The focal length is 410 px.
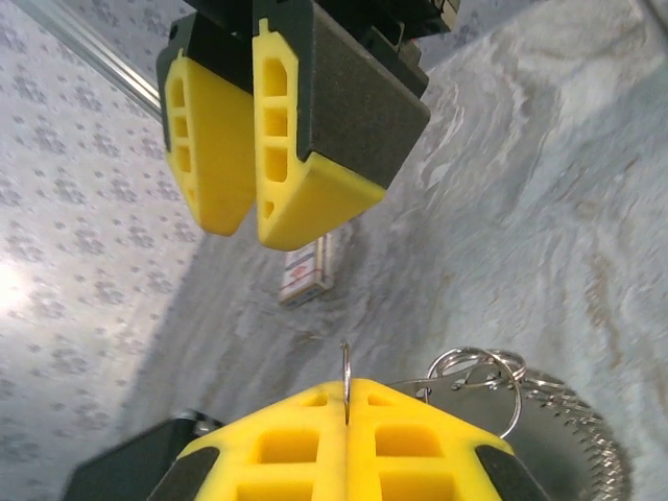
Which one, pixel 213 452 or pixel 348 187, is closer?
pixel 213 452

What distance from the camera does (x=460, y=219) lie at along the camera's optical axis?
369 millimetres

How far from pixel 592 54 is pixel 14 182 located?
75.4cm

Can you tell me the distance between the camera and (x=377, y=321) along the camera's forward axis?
0.37 meters

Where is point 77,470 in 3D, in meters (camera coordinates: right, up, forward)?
(-0.285, -0.239, 0.442)

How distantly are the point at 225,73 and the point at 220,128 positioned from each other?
0.02m

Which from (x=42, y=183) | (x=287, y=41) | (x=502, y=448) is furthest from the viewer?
(x=42, y=183)

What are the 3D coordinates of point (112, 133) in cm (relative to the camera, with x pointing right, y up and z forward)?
(-41.1, 21.4, 73.5)

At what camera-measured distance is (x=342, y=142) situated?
112mm

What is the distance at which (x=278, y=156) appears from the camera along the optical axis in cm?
12.1

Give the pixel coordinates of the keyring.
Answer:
(475, 374)

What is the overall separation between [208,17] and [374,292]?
0.942 feet

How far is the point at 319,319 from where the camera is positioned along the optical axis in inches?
16.53

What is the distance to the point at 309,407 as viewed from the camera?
7.7 cm

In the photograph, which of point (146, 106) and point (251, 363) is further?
point (146, 106)

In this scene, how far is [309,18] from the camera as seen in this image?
0.321 ft

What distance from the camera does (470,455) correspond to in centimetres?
6.1

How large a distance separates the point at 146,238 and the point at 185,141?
0.64 m
